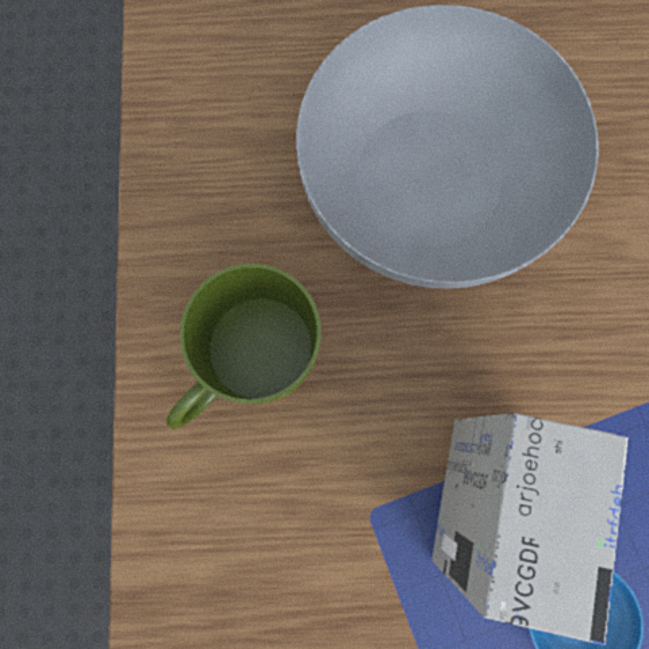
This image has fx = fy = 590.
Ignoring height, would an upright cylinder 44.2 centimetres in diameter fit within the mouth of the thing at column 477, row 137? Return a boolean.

false

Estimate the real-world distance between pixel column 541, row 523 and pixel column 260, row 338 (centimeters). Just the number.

25.4

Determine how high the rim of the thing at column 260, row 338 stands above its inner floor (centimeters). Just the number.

8.0

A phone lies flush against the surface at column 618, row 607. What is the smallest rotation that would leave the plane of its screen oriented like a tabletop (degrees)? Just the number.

38

